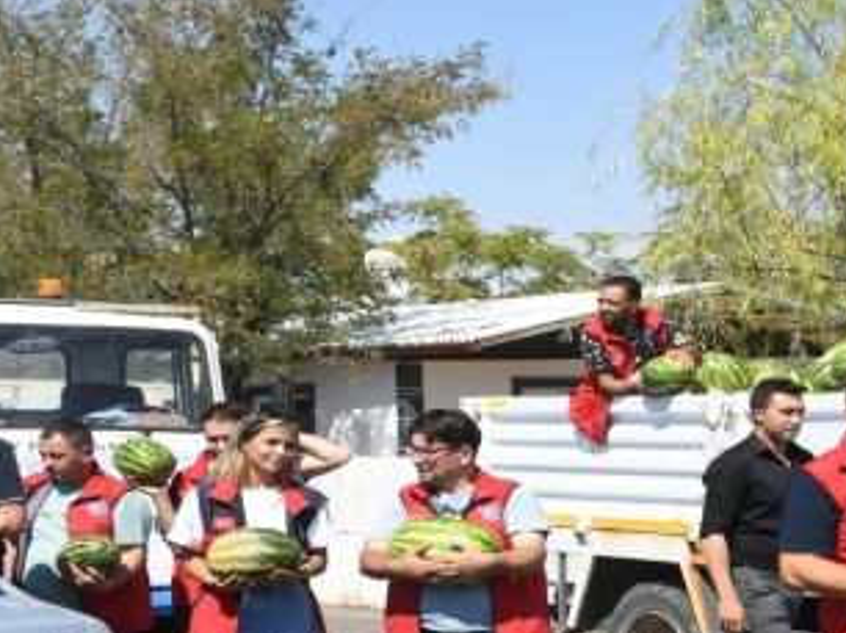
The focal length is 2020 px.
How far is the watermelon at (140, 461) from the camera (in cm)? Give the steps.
Edges: (112, 460), (177, 460)
Real size ~ 30.9 cm
Apparent size = 177 - 112 = 65 px
Distance from the camera = focal length * real size / apparent size = 2020 * 30.9 / 65 = 960.3 cm
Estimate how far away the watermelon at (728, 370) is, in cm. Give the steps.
Edges: (695, 376), (753, 376)
Real size ~ 28.6 cm
Apparent size = 753 - 695 = 58 px
Distance from the camera = focal length * real size / apparent size = 2020 * 28.6 / 58 = 996.1 cm
